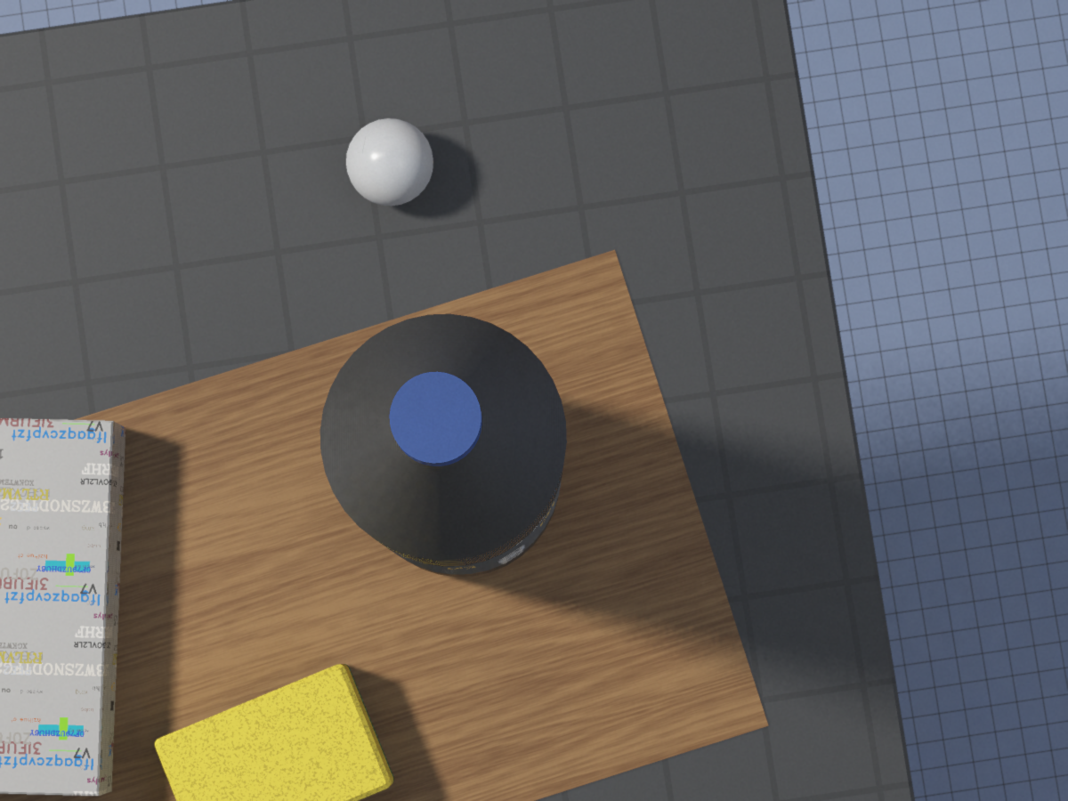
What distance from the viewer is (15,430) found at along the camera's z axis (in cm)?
114.3

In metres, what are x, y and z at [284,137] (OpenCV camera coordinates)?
(-0.112, -0.118, 1.193)

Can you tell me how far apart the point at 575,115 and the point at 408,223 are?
0.294 ft

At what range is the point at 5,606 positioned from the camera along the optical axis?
1.136 metres

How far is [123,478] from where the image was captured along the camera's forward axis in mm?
1176

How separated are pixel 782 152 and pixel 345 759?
1.089 feet

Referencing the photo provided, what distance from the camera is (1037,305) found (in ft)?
6.829

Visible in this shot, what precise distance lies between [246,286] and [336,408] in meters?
0.262

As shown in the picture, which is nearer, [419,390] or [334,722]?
[419,390]

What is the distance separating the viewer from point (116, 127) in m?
1.193

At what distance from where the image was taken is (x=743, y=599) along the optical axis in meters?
1.174

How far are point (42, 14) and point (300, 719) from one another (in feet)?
3.613

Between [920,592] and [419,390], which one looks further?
[920,592]

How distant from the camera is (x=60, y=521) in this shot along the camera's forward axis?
1.140m

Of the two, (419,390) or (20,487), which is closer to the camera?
(419,390)

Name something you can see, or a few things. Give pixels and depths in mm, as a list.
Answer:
- ball (389,162): 1153 mm

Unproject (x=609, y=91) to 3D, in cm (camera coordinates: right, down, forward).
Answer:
(3.4, -13.9, 119.5)

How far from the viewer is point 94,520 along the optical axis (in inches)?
44.87
